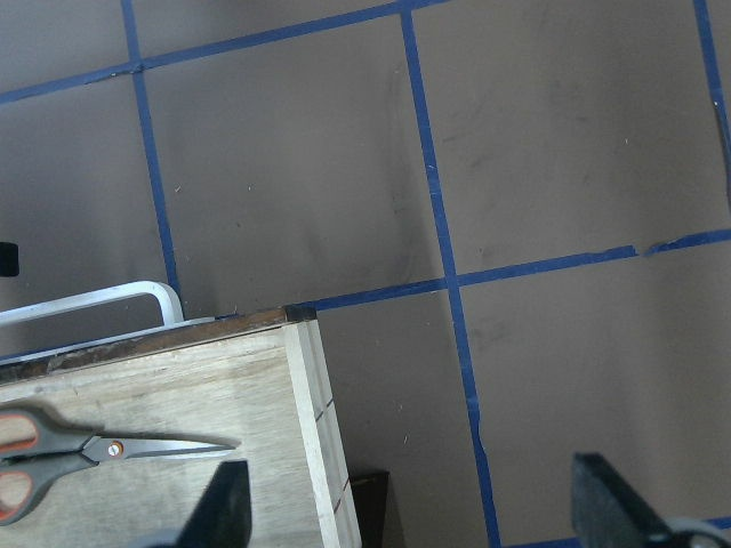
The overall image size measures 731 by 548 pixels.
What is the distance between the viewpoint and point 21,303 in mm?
488

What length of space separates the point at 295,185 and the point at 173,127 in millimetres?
122

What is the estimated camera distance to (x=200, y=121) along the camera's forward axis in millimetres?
467

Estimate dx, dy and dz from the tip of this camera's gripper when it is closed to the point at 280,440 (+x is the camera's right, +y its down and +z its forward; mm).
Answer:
(-69, 50, 187)

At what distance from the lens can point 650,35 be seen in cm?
43.4

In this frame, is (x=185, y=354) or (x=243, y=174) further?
(x=243, y=174)

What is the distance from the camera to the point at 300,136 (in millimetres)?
461

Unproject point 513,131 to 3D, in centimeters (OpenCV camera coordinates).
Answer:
(12.3, -12.1, 44.6)

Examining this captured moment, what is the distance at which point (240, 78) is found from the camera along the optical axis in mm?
463

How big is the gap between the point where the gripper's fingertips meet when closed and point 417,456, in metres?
0.32

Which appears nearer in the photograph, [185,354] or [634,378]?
[185,354]

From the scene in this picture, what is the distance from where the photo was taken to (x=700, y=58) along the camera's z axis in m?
0.43

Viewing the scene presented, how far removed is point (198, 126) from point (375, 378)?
10.68 inches

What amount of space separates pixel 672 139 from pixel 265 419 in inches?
15.33

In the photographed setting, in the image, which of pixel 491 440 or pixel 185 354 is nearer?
pixel 185 354

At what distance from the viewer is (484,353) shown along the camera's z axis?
1.490 feet

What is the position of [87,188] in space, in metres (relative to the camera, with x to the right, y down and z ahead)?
(-0.253, -0.079, 0.478)

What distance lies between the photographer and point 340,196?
460mm

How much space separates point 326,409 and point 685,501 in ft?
1.10

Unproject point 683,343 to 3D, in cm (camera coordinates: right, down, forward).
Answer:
(26.4, 5.6, 44.1)

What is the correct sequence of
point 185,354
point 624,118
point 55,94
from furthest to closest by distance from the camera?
point 55,94
point 624,118
point 185,354

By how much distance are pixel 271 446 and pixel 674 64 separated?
0.43 metres

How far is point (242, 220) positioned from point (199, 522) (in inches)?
14.77

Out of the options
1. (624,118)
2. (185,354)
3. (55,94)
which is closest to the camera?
(185,354)

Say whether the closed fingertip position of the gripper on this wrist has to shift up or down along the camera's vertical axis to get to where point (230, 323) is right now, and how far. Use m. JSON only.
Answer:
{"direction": "up", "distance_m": 0.032}

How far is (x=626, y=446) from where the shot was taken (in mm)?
448

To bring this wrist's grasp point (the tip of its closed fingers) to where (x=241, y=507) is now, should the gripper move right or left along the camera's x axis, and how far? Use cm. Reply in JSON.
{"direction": "left", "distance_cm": 4.5}
